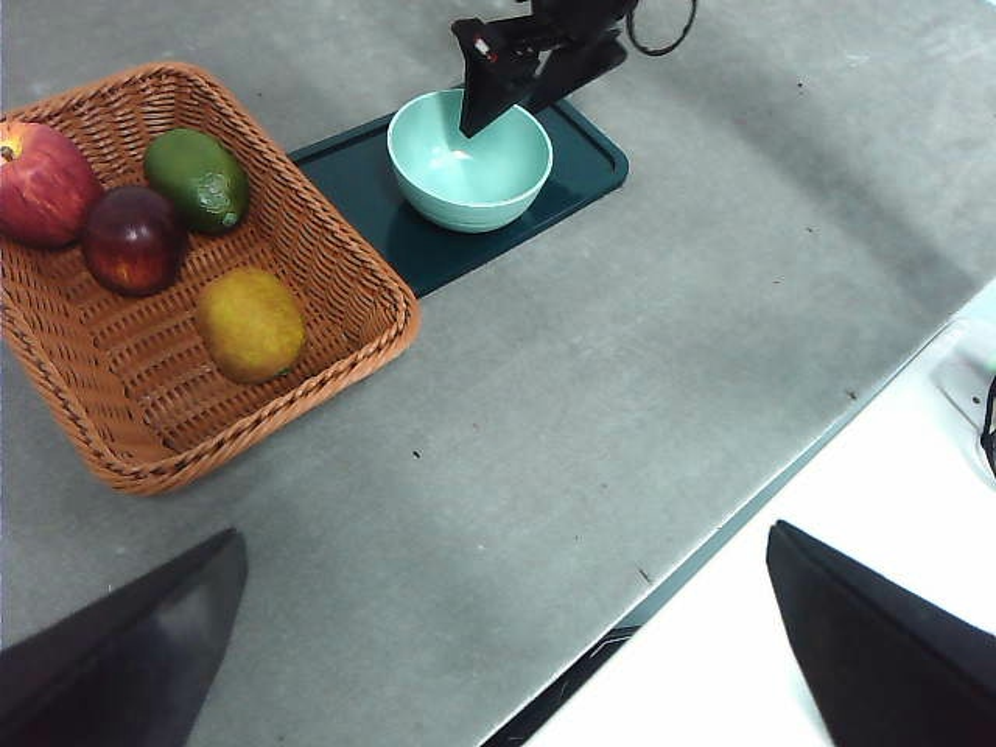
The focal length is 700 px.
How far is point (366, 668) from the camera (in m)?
0.379
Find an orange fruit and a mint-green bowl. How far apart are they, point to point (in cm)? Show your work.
Orange fruit: pixel (248, 322), depth: about 41.1 cm
Mint-green bowl: pixel (469, 164), depth: about 56.5 cm
Offset across the image: about 18.3 cm
Depth offset = 56.5 - 41.1 = 15.4 cm
Straight-line distance = sqrt(offset across the image^2 + depth offset^2) = sqrt(18.3^2 + 15.4^2) = 23.9 cm
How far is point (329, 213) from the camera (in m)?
0.452
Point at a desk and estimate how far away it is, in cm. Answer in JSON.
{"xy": [624, 358], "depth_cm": 50.7}
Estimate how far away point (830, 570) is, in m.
0.102
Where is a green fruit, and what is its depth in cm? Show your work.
Location: (199, 176)
Edge pixels: (161, 135), (238, 222)
Apparent size = sqrt((238 - 161)^2 + (222 - 135)^2) = 116 px
Actual size: about 7.5 cm
Depth = focal length * actual size / apparent size = 700 * 7.5 / 116 = 45.3 cm
